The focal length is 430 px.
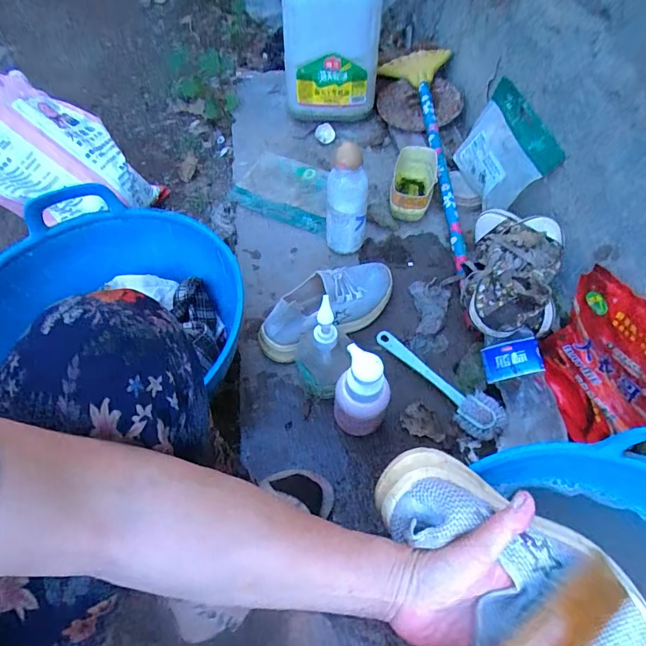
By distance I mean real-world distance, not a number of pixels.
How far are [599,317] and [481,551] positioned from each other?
0.457 metres

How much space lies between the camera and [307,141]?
96.4cm

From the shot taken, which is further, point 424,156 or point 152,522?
point 424,156

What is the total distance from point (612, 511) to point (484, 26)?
0.917 m

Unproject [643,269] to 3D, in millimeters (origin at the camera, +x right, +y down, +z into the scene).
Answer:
(400, -67, 536)

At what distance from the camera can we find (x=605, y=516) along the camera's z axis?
44.0cm

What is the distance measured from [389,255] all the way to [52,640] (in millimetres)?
668

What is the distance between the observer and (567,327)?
68.6cm

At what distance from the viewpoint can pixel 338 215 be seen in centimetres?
68.8

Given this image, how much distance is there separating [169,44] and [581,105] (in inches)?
46.79

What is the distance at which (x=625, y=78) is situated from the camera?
1.822 ft

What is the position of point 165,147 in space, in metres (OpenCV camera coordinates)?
(-0.382, -0.425, 1.043)

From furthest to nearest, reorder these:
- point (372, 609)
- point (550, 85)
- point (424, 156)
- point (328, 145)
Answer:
point (328, 145)
point (424, 156)
point (550, 85)
point (372, 609)

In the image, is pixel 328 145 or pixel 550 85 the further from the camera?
pixel 328 145

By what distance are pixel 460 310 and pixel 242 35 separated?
49.20 inches

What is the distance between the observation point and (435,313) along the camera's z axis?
2.289ft

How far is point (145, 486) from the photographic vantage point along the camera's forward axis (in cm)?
23.3

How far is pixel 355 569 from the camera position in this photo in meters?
0.274

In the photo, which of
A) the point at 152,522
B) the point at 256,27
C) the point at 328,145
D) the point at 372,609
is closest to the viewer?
the point at 152,522

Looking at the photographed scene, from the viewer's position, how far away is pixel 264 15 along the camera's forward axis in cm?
130.1

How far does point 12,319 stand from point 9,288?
5.3 centimetres

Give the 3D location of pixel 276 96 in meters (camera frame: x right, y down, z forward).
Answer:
(-0.113, -0.550, 1.044)

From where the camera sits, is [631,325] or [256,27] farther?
[256,27]
